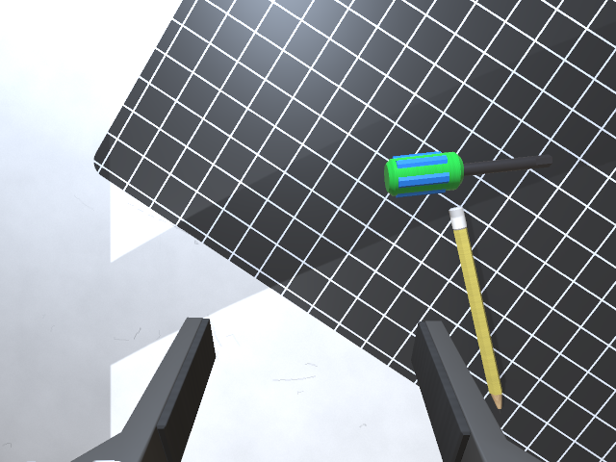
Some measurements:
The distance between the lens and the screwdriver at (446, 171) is 8 inches.
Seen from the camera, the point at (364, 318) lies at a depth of 9 inches.
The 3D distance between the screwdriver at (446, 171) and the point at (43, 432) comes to 14 inches.
